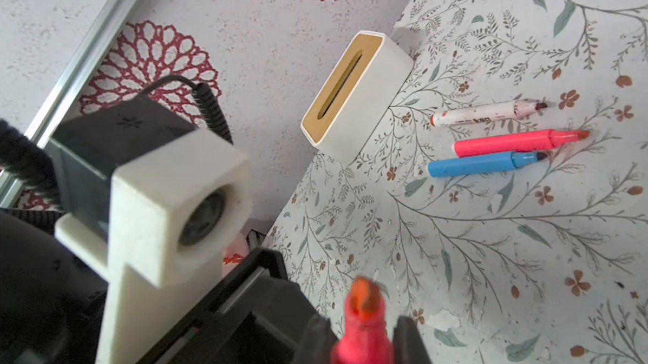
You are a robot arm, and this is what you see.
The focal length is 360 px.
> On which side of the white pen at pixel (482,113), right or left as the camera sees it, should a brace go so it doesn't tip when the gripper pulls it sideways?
Left.
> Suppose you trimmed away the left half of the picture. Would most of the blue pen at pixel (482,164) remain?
Yes.
